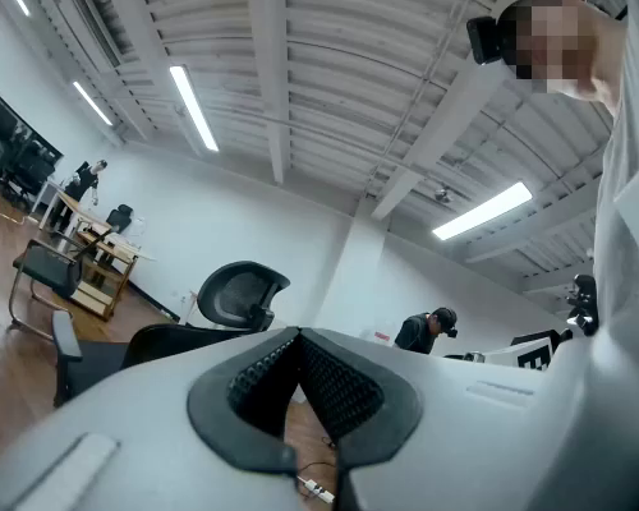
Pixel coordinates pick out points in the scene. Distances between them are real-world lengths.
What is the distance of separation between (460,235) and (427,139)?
222.6 cm

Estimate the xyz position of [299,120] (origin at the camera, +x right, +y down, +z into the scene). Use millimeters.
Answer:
(-200, -1592, 1953)

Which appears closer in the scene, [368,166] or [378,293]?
[368,166]

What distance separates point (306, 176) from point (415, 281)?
2.41 metres

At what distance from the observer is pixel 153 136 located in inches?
107.96

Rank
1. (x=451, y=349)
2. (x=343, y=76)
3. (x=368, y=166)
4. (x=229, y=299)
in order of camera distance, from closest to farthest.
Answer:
(x=229, y=299) → (x=343, y=76) → (x=368, y=166) → (x=451, y=349)

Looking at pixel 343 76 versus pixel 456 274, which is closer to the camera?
pixel 343 76

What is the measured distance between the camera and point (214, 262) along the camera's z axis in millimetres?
2582

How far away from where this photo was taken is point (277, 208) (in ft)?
9.45

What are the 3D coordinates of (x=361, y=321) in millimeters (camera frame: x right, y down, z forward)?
(587, 922, 2660)

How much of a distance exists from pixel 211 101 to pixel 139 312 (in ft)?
9.80

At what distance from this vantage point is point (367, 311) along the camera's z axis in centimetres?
271.9

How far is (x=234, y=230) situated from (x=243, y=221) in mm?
196

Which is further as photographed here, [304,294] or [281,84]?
[304,294]

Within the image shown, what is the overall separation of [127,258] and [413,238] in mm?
3773

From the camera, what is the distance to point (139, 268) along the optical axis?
2.34m

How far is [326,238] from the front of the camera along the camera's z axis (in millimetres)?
2901

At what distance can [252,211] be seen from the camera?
9.232 ft

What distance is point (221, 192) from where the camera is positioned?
280.1 centimetres

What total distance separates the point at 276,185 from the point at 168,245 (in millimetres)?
2013

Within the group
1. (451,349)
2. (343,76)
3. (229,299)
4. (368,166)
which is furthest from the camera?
(451,349)

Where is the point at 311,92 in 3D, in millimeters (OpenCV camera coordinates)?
(-40, -1636, 1557)

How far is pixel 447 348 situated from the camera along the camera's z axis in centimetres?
276.4
